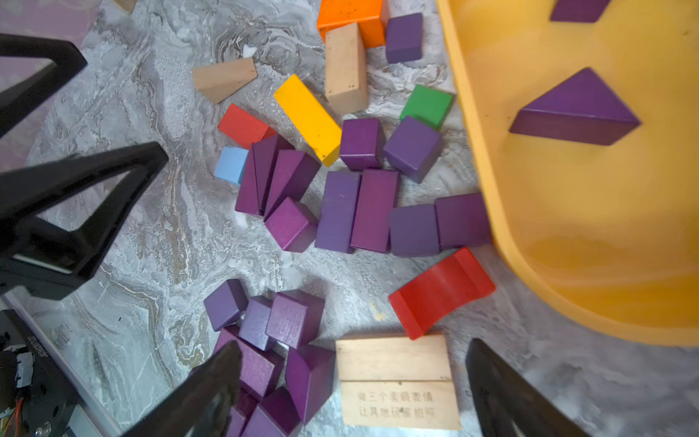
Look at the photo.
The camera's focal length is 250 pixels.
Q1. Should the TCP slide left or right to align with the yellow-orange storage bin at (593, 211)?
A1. Right.

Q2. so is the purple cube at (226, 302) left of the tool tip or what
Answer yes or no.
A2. Yes.

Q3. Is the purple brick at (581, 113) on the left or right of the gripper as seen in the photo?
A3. Right.

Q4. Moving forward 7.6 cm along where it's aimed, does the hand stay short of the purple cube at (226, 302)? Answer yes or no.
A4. Yes.

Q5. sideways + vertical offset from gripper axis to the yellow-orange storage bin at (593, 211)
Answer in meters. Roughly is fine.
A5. 0.15 m right / 0.02 m up.

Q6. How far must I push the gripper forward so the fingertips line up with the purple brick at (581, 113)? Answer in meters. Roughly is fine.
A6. 0.09 m.

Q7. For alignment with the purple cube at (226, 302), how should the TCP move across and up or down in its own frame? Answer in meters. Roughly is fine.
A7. 0.11 m left / 0.07 m down.

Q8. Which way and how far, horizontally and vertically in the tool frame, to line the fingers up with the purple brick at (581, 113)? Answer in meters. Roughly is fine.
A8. 0.13 m right / 0.07 m up.

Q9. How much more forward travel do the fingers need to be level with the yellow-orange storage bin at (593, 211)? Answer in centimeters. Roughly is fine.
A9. 8 cm.

